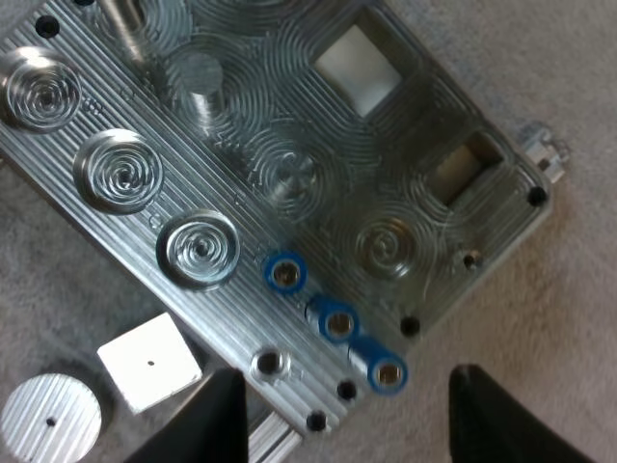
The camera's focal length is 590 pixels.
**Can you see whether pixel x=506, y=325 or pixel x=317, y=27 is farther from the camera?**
pixel x=506, y=325

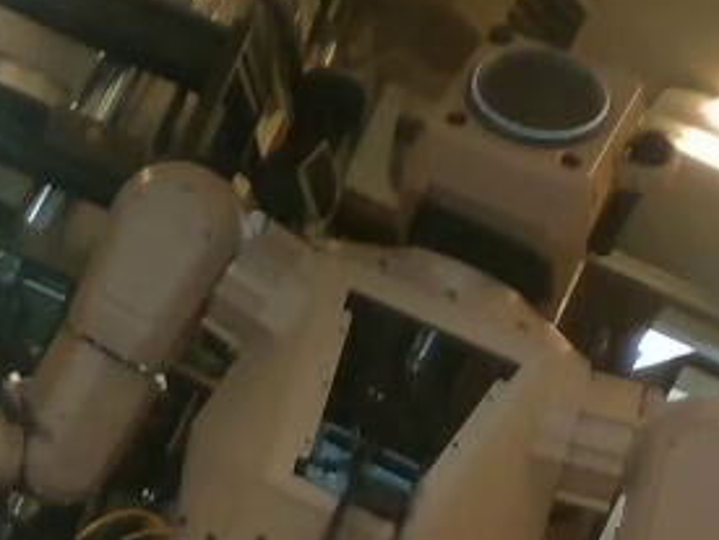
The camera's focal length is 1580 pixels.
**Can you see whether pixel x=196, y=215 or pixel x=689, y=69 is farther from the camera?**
pixel x=689, y=69

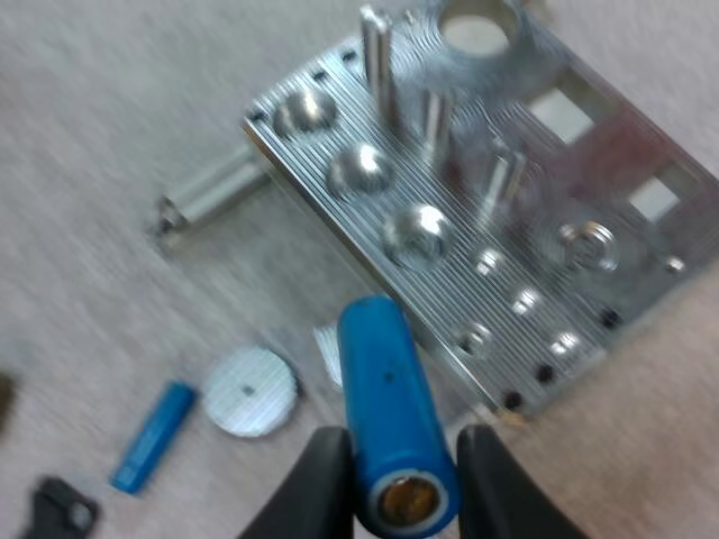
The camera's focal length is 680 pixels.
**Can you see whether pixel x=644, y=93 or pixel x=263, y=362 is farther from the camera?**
pixel x=644, y=93

